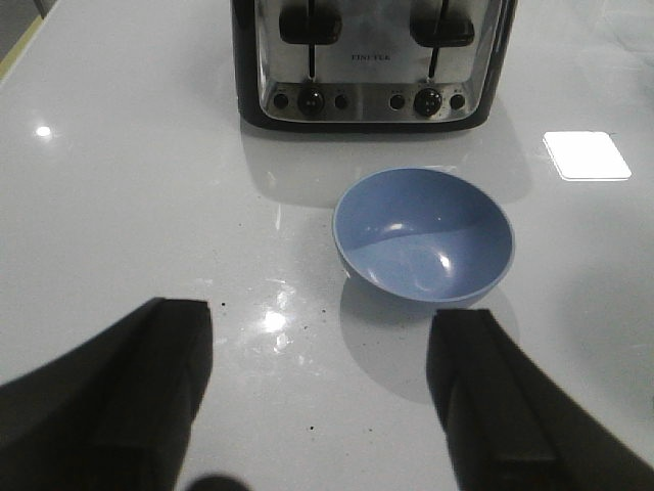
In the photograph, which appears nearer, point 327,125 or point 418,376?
point 418,376

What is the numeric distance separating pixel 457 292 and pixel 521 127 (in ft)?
0.836

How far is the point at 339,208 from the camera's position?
391mm

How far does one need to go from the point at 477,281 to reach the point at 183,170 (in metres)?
0.296

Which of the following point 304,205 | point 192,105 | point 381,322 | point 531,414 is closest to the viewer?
point 531,414

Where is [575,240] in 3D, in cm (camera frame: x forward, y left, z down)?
(44.5, -21.8, 1.6)

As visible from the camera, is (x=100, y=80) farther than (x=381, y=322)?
Yes

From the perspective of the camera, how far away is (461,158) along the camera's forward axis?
51.7 cm

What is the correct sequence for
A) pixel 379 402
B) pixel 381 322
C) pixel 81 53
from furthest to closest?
1. pixel 81 53
2. pixel 381 322
3. pixel 379 402

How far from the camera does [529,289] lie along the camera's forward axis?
40.8 centimetres

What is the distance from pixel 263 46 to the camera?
45.5 centimetres

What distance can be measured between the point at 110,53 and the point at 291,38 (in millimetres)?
321

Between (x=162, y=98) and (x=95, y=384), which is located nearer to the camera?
(x=95, y=384)

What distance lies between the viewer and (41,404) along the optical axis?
0.073 meters

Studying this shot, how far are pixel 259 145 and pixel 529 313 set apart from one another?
0.304 metres

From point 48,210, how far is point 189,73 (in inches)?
9.74

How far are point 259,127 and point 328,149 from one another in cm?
7.6

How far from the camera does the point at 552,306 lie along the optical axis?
0.398 meters

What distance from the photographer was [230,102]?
1.881 feet

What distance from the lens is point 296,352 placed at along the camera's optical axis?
1.195 feet

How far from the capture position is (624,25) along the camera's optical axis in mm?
723

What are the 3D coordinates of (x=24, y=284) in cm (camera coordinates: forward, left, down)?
(39.8, 23.9, 4.9)

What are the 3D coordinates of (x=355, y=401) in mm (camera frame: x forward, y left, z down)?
(341, -19, 121)
